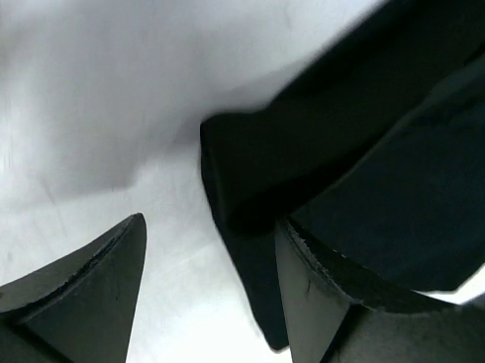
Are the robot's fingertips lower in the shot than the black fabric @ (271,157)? yes
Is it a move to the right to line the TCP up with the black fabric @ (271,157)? yes
